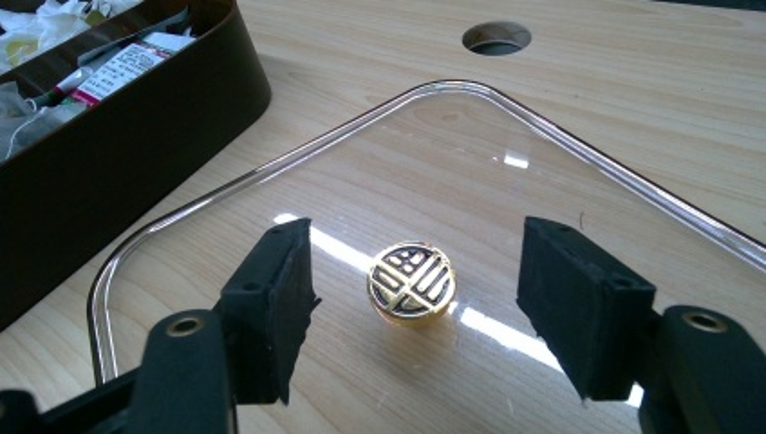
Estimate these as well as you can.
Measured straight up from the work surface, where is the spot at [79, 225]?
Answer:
about 21 mm
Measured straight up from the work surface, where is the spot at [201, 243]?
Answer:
about 0 mm
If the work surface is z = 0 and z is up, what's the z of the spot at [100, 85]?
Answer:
about 50 mm
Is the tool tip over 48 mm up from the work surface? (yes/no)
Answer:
yes
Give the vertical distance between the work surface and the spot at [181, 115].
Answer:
about 37 mm
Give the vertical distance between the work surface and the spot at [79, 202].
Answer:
about 32 mm
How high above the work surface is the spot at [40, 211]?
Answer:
about 39 mm
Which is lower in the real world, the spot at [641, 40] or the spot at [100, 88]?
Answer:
the spot at [641, 40]
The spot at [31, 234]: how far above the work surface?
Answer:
about 33 mm
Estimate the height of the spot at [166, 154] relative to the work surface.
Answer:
about 23 mm
